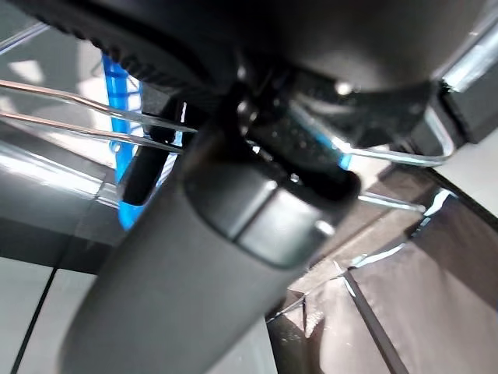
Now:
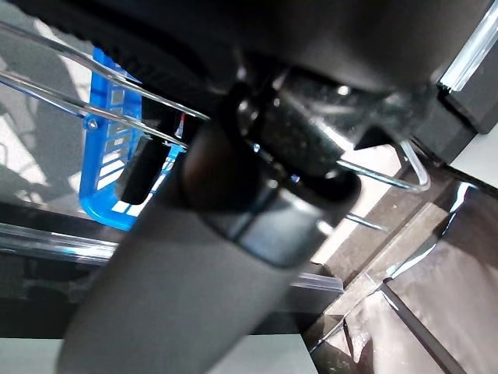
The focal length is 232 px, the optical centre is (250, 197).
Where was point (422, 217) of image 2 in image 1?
[396, 215]
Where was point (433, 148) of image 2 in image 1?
[422, 147]
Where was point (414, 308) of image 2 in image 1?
[369, 296]
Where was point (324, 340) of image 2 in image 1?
[282, 313]
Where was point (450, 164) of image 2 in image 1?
[436, 168]
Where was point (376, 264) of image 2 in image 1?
[344, 251]
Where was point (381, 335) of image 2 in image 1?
[334, 316]
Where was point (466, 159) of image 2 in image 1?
[451, 166]
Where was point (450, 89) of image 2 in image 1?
[452, 89]
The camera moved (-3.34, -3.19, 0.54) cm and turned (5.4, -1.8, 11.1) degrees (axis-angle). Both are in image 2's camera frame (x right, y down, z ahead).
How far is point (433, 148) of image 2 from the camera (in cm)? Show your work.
Match in image 1: (422, 147)
Lens distortion: small
With the camera's turn undone = (422, 147) rotated by (-5.4, 1.8, -11.1) degrees = (419, 136)
Shift in x = 419 - 433 = -14 px
Pixels from centre = 419 - 250 = 169 px
Depth = (focal length * move right - pixels from centre * move ahead) / shift = (232 * (-3.34) - 169 * 0.54) / (-14) = (-774.88 - 91.26) / (-14) = -866.14 / (-14) = 61.9 cm
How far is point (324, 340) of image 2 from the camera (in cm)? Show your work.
Match in image 1: (282, 313)
Lens distortion: small
With the camera's turn undone = (282, 313) rotated by (-5.4, 1.8, -11.1) degrees = (317, 333)
Shift in x = 317 - 324 = -7 px, too small to triangulate
Estimated depth: about 102.1 cm
